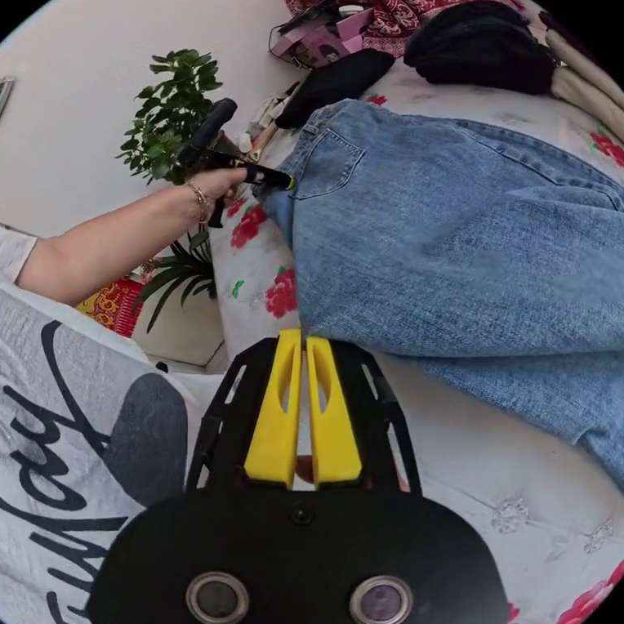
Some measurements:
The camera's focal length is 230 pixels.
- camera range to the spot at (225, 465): 0.05 m
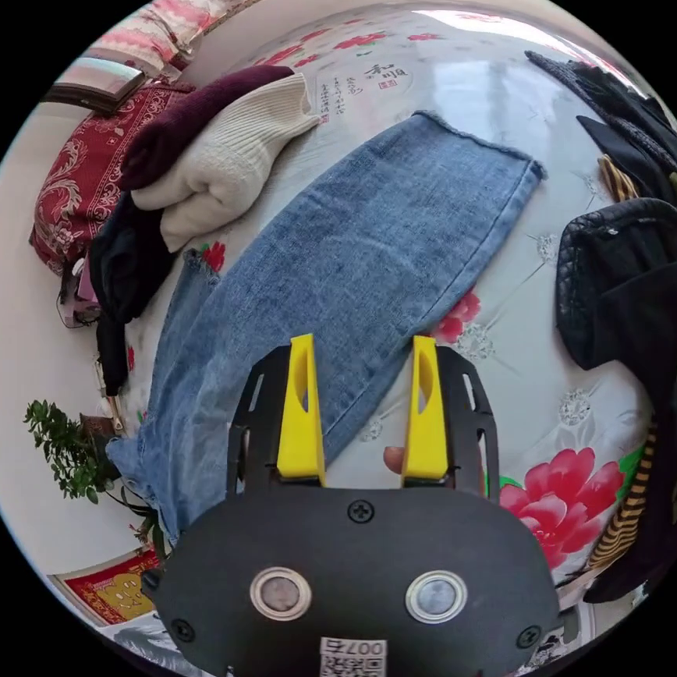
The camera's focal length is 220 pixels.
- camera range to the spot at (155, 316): 0.41 m
